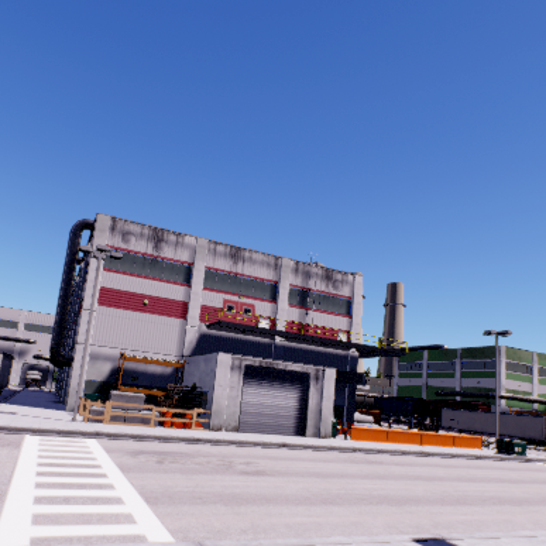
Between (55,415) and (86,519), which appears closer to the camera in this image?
(86,519)

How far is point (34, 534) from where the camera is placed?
269 inches

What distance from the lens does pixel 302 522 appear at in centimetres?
946

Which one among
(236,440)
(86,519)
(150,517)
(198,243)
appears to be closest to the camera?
(86,519)

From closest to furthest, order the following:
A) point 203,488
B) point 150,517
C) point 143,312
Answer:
point 150,517 → point 203,488 → point 143,312

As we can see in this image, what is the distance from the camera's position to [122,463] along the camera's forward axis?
14.1m

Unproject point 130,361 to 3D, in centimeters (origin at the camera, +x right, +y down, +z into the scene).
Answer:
(-1091, 694, 3316)

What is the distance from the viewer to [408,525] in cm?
1029

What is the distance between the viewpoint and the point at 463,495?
1522 centimetres

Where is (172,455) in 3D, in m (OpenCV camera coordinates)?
(-4.03, 7.36, 17.14)

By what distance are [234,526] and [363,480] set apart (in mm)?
8962

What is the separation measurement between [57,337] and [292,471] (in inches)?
1060

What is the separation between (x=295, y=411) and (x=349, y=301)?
53.3ft

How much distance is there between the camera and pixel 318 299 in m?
42.3

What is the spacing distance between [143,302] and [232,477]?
22896 millimetres

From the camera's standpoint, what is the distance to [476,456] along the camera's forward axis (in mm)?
30316

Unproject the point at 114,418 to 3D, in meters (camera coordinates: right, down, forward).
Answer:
(-9.10, 8.45, 24.58)

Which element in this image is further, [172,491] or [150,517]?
[172,491]

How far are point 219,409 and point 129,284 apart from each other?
42.9 ft

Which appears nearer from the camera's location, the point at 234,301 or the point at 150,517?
the point at 150,517

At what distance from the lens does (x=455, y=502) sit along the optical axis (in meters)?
13.8

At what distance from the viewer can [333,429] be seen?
31.6 meters

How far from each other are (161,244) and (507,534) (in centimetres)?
3127
